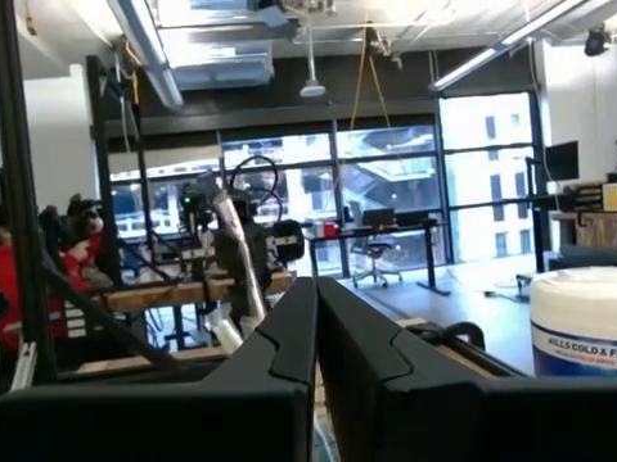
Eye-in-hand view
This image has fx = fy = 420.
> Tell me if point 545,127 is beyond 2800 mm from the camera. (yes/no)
yes
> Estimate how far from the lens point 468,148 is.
496.3 cm
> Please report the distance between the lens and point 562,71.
490.1 cm
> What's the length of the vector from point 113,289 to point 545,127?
492.8 cm
